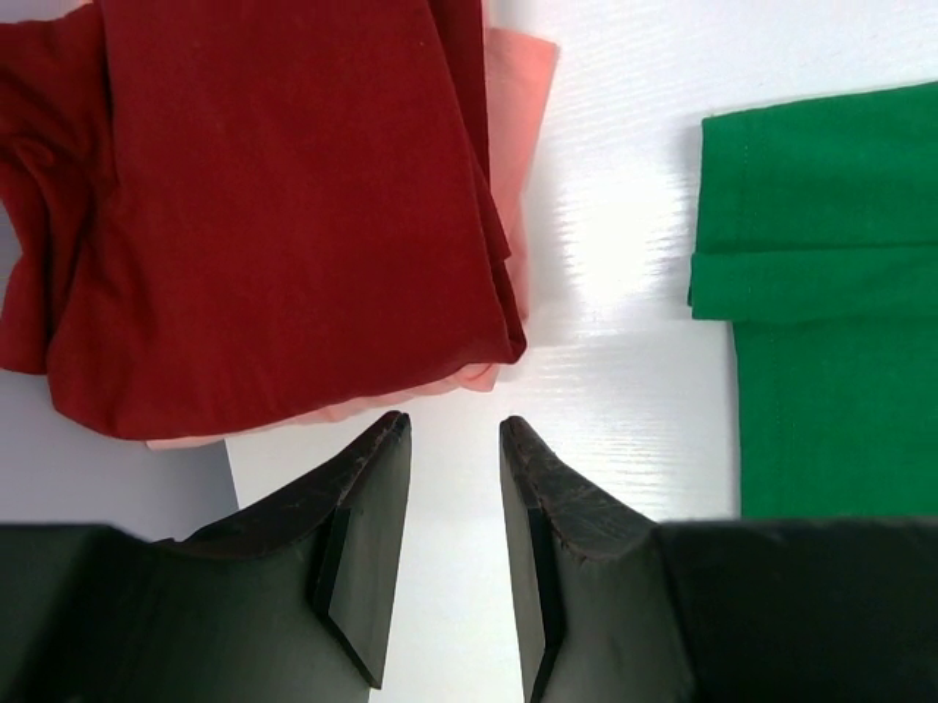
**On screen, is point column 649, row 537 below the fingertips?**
yes

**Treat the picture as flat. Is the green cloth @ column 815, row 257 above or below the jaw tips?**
above

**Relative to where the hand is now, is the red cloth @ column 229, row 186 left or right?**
left

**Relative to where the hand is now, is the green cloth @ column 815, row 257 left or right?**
right

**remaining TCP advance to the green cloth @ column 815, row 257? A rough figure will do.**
8 centimetres

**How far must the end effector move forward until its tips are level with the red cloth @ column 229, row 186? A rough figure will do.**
12 centimetres

